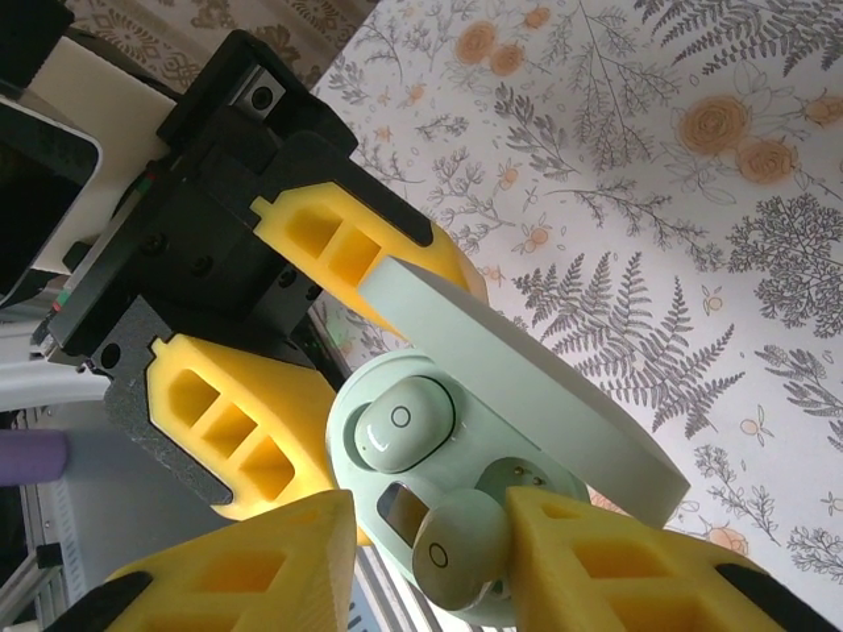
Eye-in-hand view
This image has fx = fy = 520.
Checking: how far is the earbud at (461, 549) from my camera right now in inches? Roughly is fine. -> 3 inches
